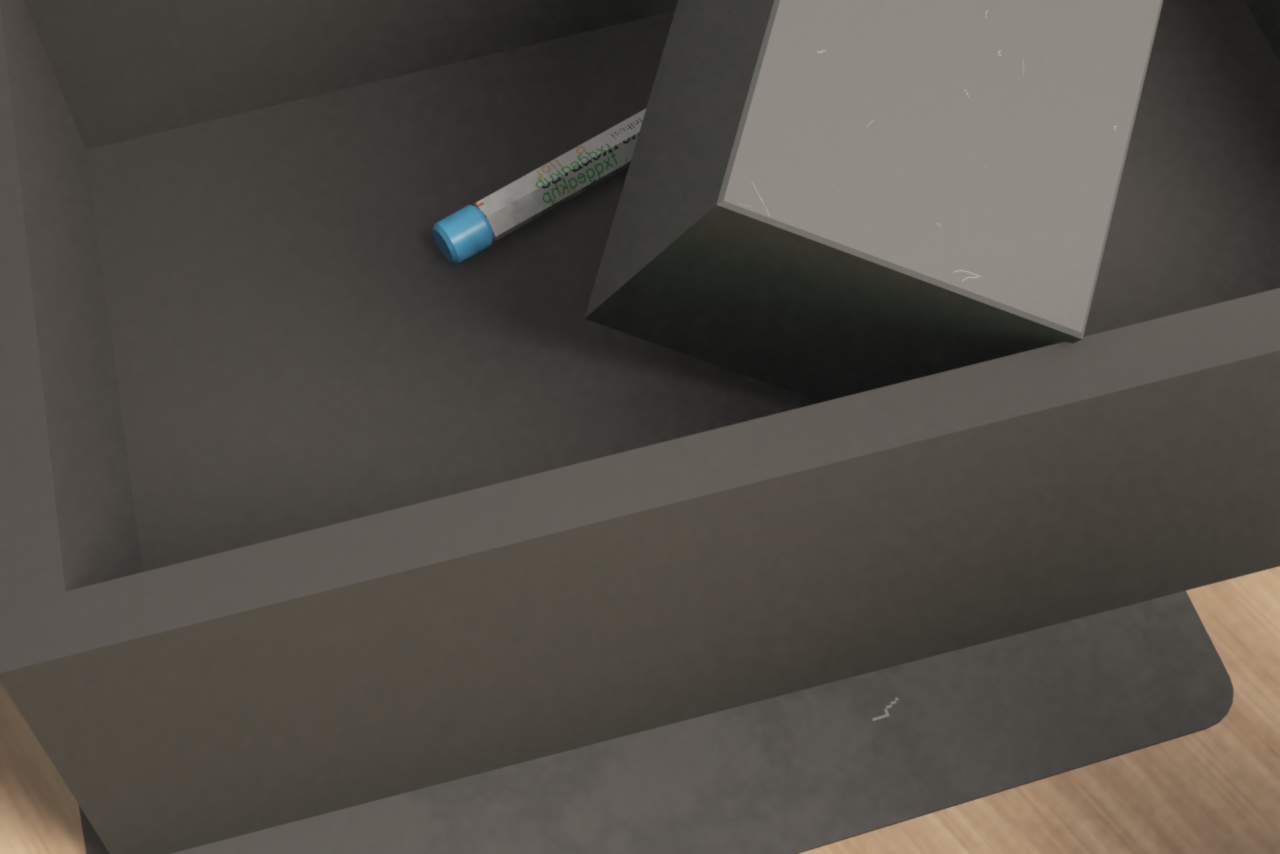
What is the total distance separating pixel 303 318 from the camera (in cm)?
51.1

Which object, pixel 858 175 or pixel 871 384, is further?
pixel 871 384

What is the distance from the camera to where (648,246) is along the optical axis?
1.398ft

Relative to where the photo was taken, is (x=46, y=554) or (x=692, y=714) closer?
(x=46, y=554)

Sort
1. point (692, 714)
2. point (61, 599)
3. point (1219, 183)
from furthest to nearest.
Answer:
point (1219, 183)
point (692, 714)
point (61, 599)

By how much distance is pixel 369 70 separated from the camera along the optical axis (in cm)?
54.9

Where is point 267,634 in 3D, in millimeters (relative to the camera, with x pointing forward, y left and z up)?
(389, 63, -35)

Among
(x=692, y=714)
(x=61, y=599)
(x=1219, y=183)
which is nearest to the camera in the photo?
(x=61, y=599)

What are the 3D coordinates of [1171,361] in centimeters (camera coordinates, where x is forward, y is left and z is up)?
(39.5, -9.2, 1.1)

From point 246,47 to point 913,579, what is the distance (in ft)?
0.700

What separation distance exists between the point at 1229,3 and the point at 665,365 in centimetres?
16.7

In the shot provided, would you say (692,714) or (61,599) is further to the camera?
(692,714)

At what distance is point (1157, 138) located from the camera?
0.520 m

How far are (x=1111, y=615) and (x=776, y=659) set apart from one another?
69 millimetres

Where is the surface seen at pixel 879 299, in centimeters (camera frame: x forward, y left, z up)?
(40.5, -4.2, 2.3)

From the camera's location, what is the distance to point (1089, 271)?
398mm

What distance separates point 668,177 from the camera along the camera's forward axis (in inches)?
16.91

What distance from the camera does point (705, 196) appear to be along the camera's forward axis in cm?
39.2

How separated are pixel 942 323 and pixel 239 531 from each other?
0.524 feet

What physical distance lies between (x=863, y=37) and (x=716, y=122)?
0.030 metres

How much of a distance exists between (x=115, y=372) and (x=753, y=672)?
16.4cm

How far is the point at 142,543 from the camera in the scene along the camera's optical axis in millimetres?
479

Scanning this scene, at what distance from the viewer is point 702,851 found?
43.1cm
